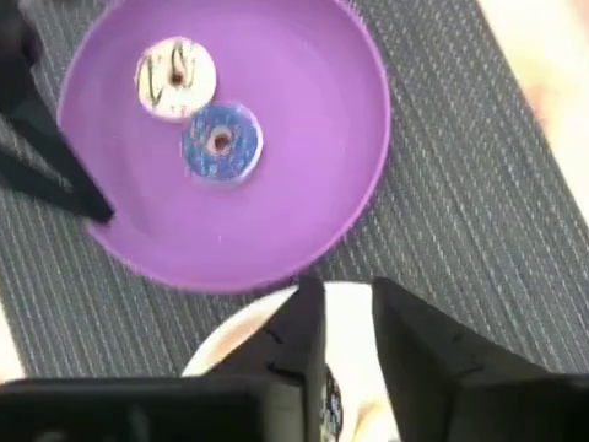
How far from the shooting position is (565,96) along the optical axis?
9.01 inches

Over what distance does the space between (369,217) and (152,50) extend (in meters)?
0.165

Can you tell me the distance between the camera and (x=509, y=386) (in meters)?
0.045

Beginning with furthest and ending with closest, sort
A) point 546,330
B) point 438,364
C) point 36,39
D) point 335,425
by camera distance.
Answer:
point 546,330, point 335,425, point 36,39, point 438,364

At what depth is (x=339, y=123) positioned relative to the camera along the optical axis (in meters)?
0.235

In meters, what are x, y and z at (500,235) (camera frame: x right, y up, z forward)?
(0.121, -0.008, 0.227)

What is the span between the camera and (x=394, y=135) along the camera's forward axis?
0.787ft

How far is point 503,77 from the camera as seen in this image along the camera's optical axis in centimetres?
23.4

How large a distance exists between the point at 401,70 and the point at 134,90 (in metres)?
0.167

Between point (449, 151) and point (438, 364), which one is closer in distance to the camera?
point (438, 364)

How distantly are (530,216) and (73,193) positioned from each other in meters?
0.236

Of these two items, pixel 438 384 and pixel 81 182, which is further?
pixel 81 182

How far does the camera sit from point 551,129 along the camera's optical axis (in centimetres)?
22.8

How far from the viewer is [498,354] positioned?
0.063 metres

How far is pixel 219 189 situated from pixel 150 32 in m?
0.107

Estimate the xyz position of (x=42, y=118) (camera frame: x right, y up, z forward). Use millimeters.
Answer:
(-93, 38, 150)

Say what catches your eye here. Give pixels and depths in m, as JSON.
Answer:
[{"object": "purple plate", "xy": [322, 161], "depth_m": 0.236}]

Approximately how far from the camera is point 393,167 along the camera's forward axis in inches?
9.38
